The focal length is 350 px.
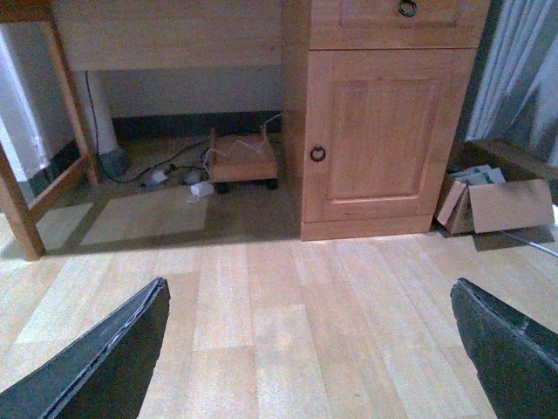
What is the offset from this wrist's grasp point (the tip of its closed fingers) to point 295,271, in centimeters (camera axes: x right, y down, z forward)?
(3.5, 13.4, 83.6)

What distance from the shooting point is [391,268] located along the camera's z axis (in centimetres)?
93.7

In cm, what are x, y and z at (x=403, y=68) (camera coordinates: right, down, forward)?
(29.7, -34.8, 82.8)

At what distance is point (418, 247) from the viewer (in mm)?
1009

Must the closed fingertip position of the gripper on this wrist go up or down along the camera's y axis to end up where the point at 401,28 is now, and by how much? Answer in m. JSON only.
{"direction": "up", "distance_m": 0.444}

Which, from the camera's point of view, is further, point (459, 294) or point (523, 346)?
point (459, 294)

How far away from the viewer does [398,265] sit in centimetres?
94.7

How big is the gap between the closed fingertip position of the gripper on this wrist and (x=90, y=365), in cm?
5.6

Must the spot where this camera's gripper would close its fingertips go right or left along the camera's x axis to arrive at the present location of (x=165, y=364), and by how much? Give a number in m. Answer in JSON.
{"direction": "left", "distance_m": 0.238}

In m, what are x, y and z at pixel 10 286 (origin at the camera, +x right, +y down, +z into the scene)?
(-0.707, 0.192, 0.903)

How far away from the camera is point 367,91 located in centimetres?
84.6

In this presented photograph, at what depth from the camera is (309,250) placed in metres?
1.012

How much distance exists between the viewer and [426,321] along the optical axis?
784 mm

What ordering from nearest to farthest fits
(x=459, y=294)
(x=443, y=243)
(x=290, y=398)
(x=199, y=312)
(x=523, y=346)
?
(x=523, y=346)
(x=459, y=294)
(x=290, y=398)
(x=199, y=312)
(x=443, y=243)

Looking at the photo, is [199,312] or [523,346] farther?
[199,312]

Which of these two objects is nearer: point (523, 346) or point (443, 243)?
point (523, 346)

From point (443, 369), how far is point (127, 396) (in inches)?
29.37

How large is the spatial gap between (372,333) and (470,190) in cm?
48.1

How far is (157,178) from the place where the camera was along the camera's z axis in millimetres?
1418

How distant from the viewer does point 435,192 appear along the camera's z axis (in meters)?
1.009

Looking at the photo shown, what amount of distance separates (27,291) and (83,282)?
135mm

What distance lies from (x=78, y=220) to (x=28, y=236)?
0.743ft

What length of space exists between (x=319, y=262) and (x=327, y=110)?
0.405 m

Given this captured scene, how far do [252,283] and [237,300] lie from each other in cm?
7.1

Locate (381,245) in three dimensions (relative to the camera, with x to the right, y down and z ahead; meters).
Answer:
(0.301, 0.094, 1.021)

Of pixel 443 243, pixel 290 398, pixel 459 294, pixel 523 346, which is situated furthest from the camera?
pixel 443 243

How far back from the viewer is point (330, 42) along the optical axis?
78.2 centimetres
